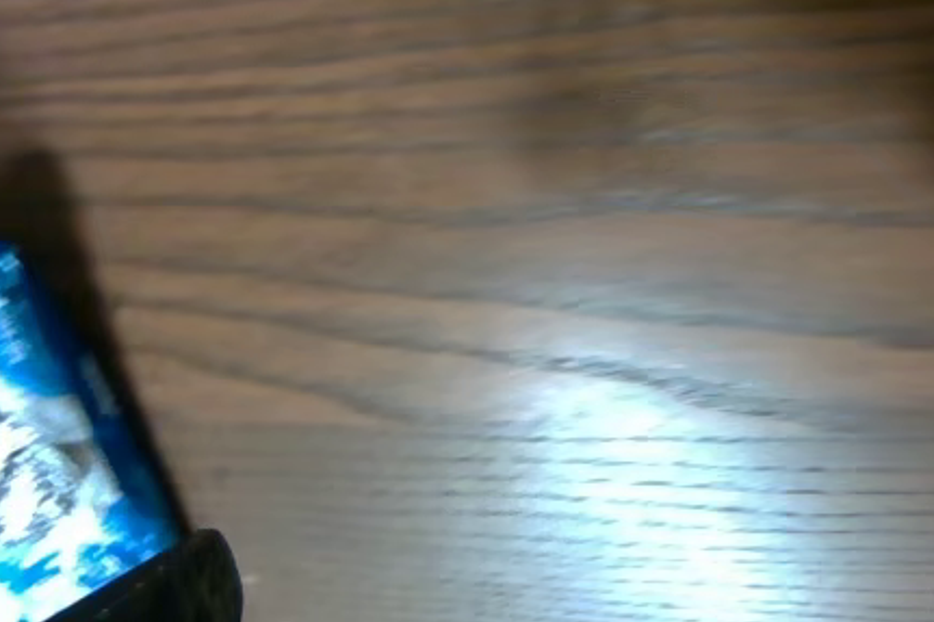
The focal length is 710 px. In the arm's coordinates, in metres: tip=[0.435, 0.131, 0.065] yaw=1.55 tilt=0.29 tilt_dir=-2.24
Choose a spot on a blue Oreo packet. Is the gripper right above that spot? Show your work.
Blue Oreo packet: at (46, 514)
Going straight down, the gripper lands at: (646, 388)
Gap right in the picture ≈ -0.155 m
Gap up in the picture ≈ -0.040 m
Picture right, in the arm's axes = (cos(yaw), sin(yaw)) = (cos(1.55), sin(1.55)) = (0.021, 1.000)
Picture up, in the arm's axes = (-sin(yaw), cos(yaw)) = (-1.000, 0.021)
Move = gap right × picture right + gap up × picture up = -0.155 × (0.021, 1.000) + (-0.040) × (-1.000, 0.021) = (0.037, -0.156) m
Goal = tip + move = (0.435, 0.131) + (0.037, -0.156) = (0.472, -0.025) m
Distance to move = √(0.037² + (-0.156)²) = 0.160 m
Lined up (within 0.02 m)? 0.160 ≥ 0.02, so no
